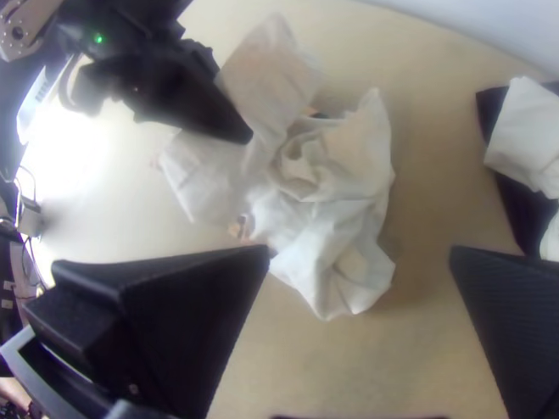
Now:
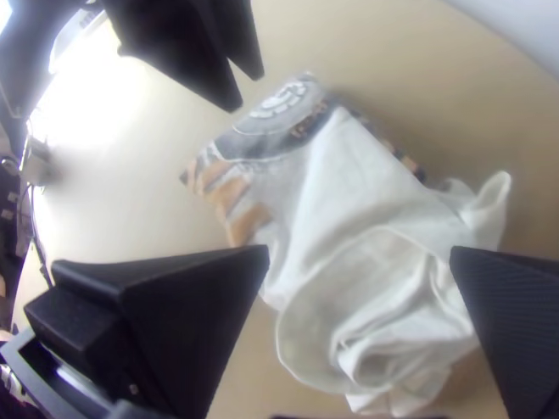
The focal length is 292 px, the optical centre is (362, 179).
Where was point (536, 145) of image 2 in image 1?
[423, 75]
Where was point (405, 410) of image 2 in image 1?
[360, 301]
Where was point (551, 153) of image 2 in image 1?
[439, 77]
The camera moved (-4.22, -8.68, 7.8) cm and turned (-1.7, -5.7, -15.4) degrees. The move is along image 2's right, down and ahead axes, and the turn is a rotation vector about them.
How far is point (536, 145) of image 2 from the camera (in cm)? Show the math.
Same point in image 1: (423, 75)
Lens distortion: too large to triangulate
Depth ≈ 30.3 cm
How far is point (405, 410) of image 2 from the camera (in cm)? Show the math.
Same point in image 1: (360, 301)
Lens distortion: too large to triangulate
Depth ≈ 18.6 cm
